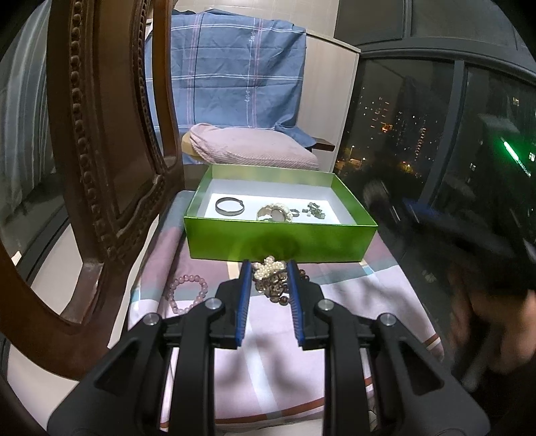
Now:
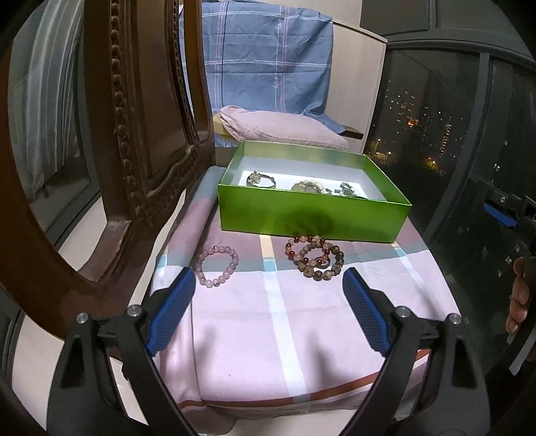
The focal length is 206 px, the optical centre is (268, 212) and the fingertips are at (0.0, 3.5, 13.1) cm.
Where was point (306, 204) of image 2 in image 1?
[272, 231]
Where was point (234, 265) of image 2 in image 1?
[203, 293]
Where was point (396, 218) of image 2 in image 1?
[362, 238]
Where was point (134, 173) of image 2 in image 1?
[102, 215]
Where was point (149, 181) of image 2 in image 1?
[118, 220]
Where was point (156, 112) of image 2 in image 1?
[121, 149]
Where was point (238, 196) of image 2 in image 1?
[204, 227]
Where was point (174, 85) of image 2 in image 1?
[138, 114]
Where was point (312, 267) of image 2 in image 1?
[278, 292]
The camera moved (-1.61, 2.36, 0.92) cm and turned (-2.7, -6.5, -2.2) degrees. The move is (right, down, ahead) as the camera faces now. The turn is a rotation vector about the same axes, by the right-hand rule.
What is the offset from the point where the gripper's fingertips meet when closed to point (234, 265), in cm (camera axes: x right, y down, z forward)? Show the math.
In image 1: (203, 293)
Lens distortion: too large to triangulate
Estimated depth ≈ 23.4 cm
Right of the camera ≈ -4.0 cm
Down from the camera ≈ 6.1 cm
From the fingertips = (right, down, depth) - fingertips = (-4.0, 6.1, 23.4) - (0.0, 3.5, 13.1) = (-4.0, 2.6, 10.3) cm
Between the fingers? no
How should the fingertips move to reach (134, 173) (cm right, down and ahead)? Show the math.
In image 1: (102, 215)
Lens distortion: too large to triangulate
Estimated depth ≈ 14.0 cm
Right of the camera ≈ -10.9 cm
Down from the camera ≈ -3.2 cm
From the fingertips = (right, down, depth) - fingertips = (-10.9, -3.2, 14.0) - (0.0, 3.5, 13.1) = (-10.9, -6.7, 0.9) cm
Between the fingers? no
